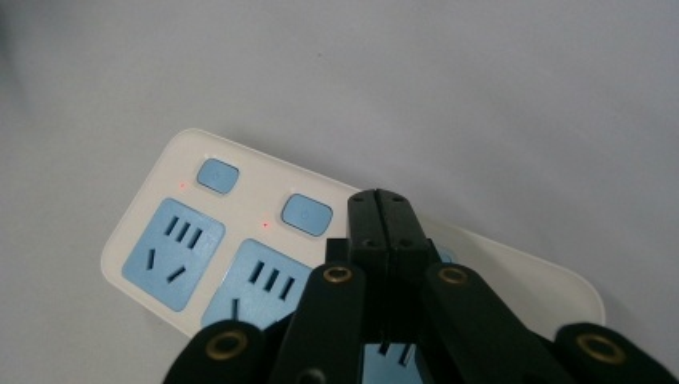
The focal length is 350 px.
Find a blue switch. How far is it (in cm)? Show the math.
Location: (308, 213)
Endpoints: (287, 205), (328, 225)
Size in the image = sqrt((328 - 287)^2 + (225 - 205)^2) = 46 px
Actual size: about 1.7 cm
Distance from the camera = focal length * actual size / size in the image = 350 * 1.7 / 46 = 12.9 cm
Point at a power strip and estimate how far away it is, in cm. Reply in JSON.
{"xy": [215, 247], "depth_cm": 12.6}
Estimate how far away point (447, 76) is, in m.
0.159
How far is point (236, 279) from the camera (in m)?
0.120
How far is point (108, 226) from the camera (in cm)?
18.0
